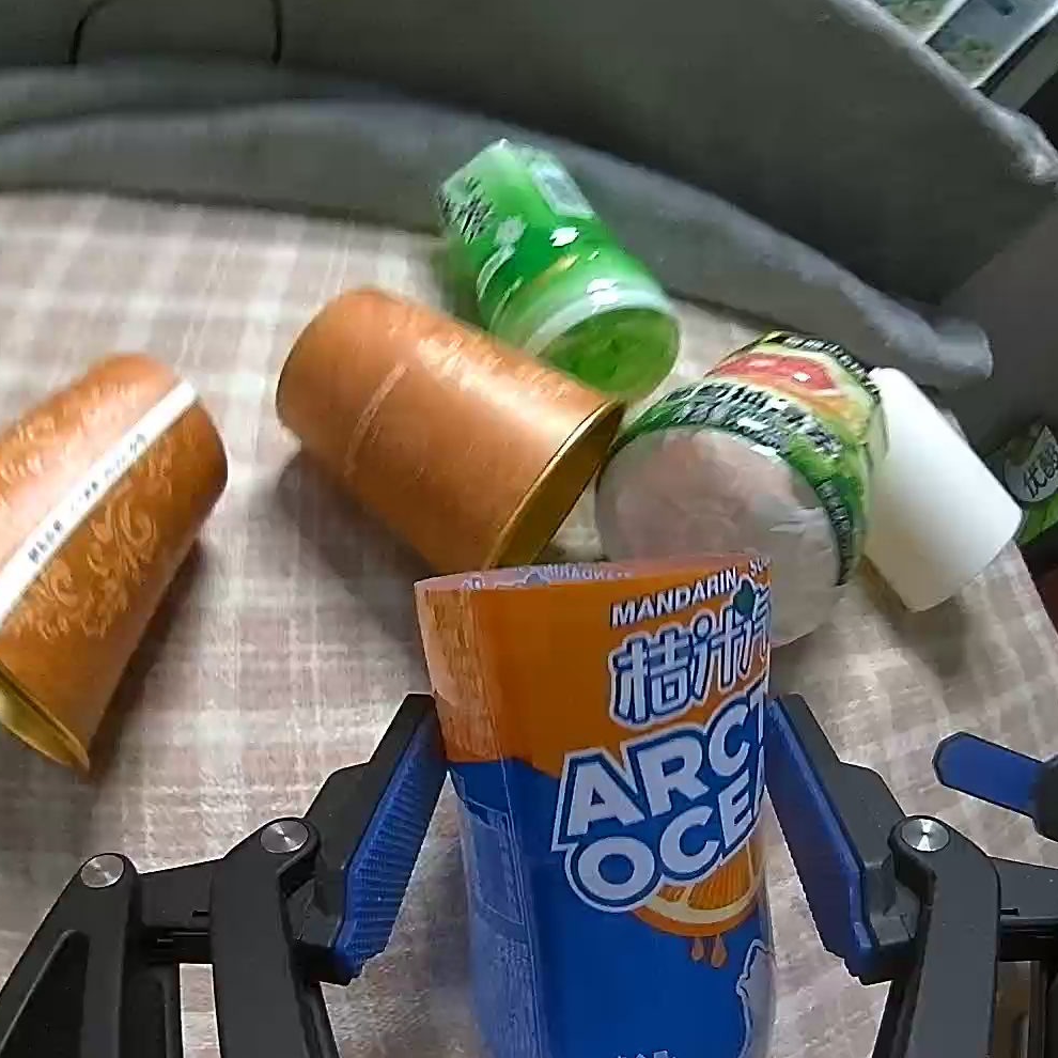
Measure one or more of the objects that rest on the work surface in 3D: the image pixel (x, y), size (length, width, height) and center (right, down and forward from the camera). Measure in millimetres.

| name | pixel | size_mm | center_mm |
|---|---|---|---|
| orange paper cup | [471, 449] | [87, 47, 70] | [-32, -21, 177] |

